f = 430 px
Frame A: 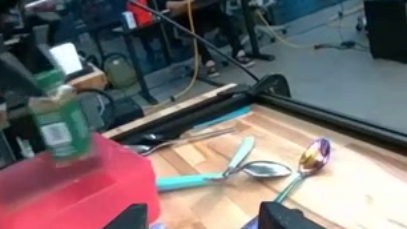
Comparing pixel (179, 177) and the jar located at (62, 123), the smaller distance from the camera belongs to the jar located at (62, 123).
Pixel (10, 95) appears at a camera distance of 648 mm.
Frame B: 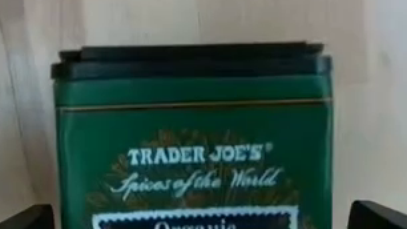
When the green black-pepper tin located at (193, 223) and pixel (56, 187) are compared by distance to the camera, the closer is the green black-pepper tin located at (193, 223).
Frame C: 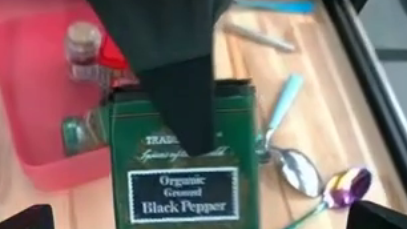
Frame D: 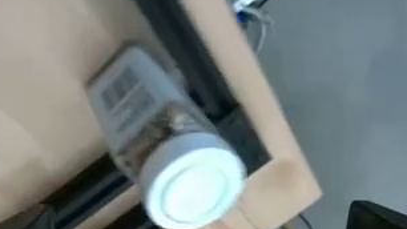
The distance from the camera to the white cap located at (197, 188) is 184 mm.
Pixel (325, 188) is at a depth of 1848 mm.
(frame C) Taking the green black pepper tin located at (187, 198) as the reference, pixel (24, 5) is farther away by 348 mm.
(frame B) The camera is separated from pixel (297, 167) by 91 mm.
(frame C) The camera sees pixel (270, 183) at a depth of 448 mm.
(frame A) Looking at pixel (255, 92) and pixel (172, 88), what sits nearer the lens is pixel (255, 92).
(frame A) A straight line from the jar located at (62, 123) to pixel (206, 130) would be 316 mm long.
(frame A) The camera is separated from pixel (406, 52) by 3448 mm.
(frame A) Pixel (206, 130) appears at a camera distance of 743 mm.
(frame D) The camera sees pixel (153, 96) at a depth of 205 mm.
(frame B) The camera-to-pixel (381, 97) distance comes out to 123 mm.
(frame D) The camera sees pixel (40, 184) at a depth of 275 mm.
